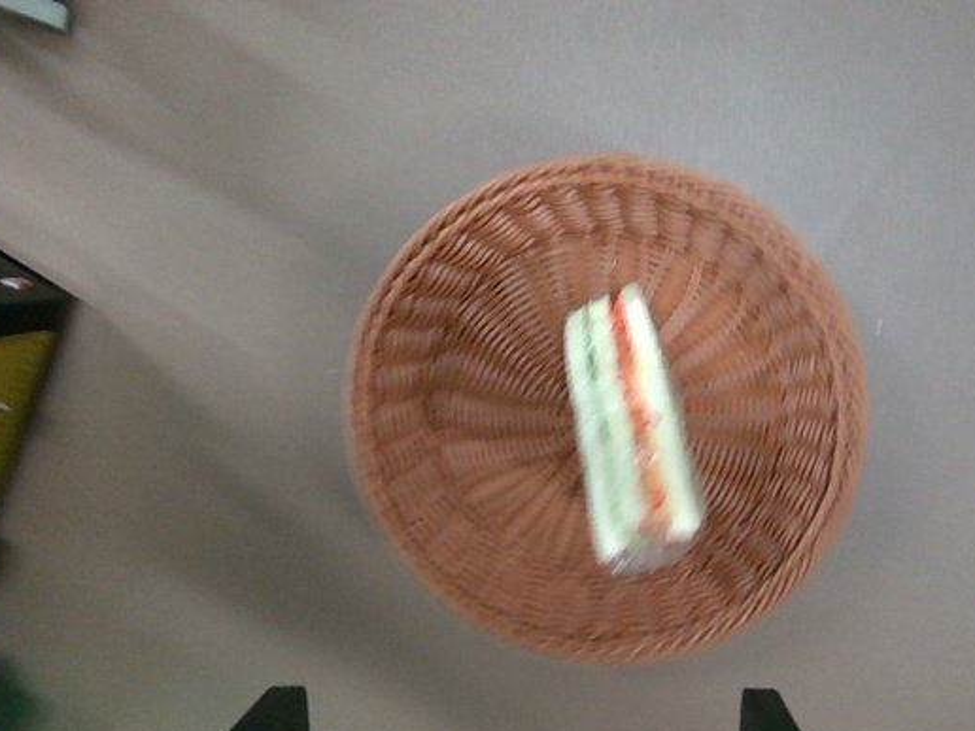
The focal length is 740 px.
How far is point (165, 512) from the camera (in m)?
0.523
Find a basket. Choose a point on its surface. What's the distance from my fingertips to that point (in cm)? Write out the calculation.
Where the fingertips would meet: pixel (530, 698), depth ≈ 16.3 cm
Basket: pixel (460, 414), depth ≈ 46.4 cm
Ahead = object depth - fingertip depth = 46.4 - 16.3 = 30.1 cm
Right of the fingertips ≈ -6.7 cm
Down from the fingertips ≈ -8.3 cm
Distance = √(ahead² + right² + down²) = √(30.1² + (-6.7)² + (-8.3)²) = 31.9 cm
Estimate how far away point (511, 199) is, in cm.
38.6
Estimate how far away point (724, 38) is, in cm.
39.8
